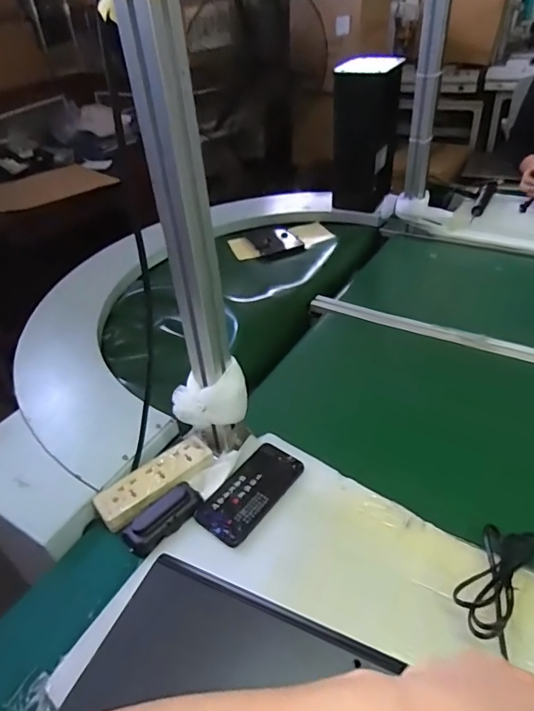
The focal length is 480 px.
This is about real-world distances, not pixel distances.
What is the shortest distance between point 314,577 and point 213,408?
244 mm

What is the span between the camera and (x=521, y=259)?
1.183 m

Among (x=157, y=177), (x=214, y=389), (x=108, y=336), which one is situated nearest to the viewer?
(x=157, y=177)

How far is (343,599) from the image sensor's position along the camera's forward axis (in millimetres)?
543

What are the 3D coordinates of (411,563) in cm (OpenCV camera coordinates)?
(17.3, 24.9, 57.3)

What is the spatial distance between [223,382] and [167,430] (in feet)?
0.573

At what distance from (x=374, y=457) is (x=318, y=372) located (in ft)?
0.567

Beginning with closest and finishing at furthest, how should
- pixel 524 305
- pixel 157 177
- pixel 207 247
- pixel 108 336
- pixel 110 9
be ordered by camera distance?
pixel 110 9
pixel 157 177
pixel 207 247
pixel 108 336
pixel 524 305

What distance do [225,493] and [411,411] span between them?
359mm

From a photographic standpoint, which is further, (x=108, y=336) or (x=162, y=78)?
(x=108, y=336)

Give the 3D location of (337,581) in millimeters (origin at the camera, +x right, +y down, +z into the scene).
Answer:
(83, 264, 558)

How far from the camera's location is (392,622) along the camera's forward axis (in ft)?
1.712

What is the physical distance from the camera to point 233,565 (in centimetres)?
57.7

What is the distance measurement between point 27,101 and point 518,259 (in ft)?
6.951

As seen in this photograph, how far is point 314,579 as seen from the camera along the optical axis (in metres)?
0.560

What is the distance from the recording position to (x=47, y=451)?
721 mm

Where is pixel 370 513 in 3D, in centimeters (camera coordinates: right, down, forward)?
(13.4, 20.4, 62.0)

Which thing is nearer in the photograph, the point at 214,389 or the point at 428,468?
the point at 214,389

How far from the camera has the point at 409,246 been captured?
1.293 metres

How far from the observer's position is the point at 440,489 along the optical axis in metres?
0.773

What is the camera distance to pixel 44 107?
2198 mm

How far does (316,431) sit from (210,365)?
0.288 meters

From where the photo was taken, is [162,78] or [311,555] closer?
[162,78]
